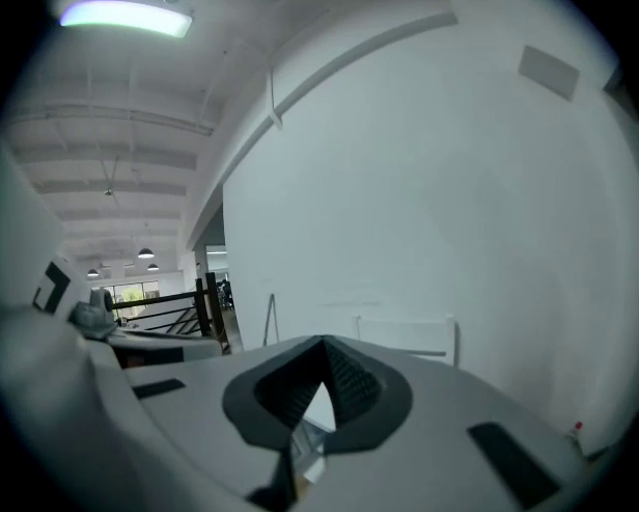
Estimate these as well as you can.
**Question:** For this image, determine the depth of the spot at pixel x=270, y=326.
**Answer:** 0.977 meters

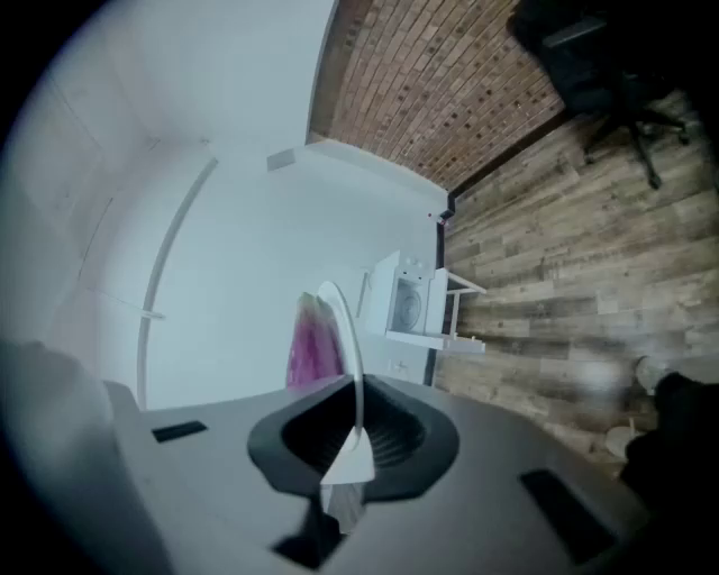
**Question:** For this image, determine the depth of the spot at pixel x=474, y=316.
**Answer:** 1.005 meters

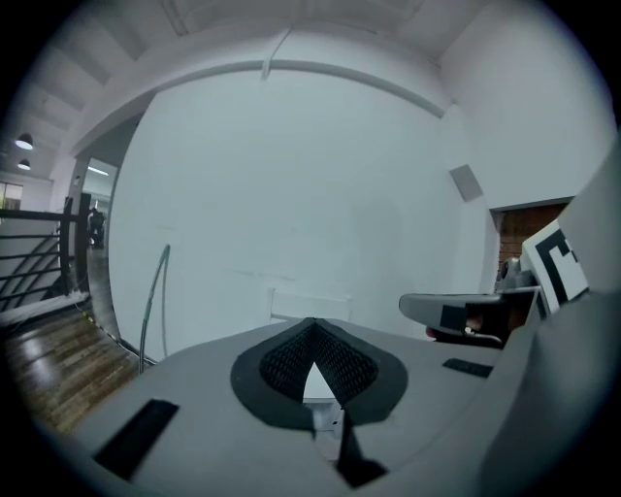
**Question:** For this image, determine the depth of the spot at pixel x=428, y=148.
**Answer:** 0.628 meters

